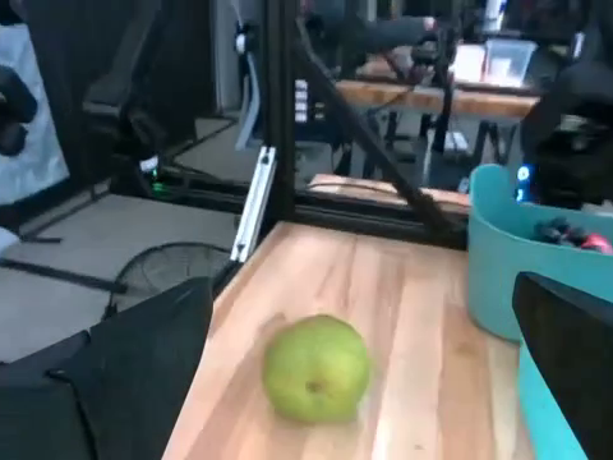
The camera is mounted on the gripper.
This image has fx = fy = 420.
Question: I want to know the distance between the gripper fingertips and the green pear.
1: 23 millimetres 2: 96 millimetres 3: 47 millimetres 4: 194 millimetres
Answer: 4

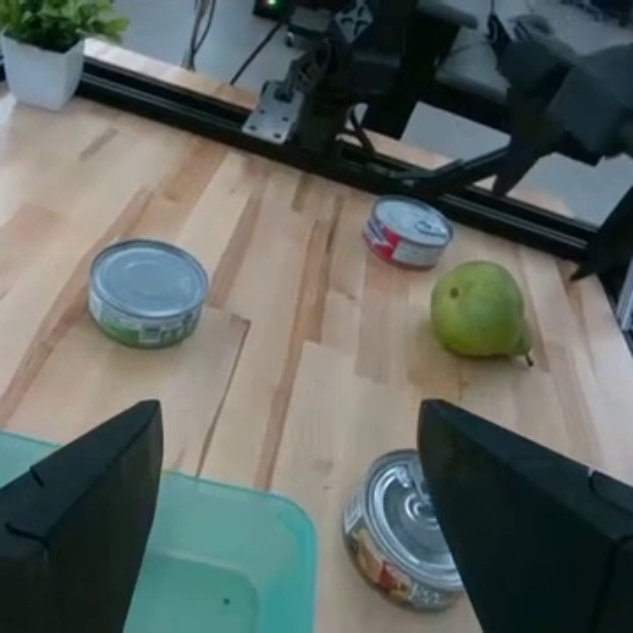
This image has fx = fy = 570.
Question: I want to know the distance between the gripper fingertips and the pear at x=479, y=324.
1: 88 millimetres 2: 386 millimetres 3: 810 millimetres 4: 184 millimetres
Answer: 2

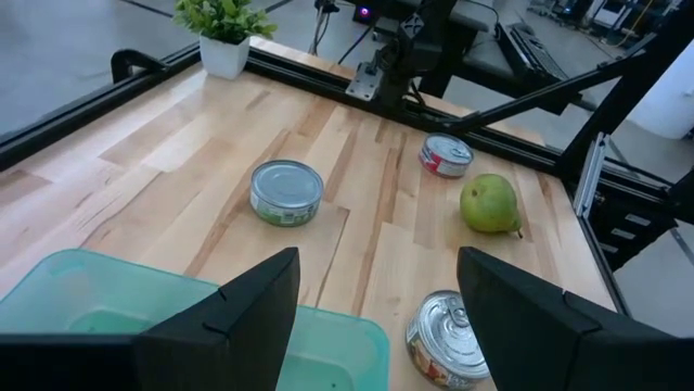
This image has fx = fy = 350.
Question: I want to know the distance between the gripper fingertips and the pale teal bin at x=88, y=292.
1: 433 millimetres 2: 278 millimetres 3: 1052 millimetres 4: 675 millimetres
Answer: 2

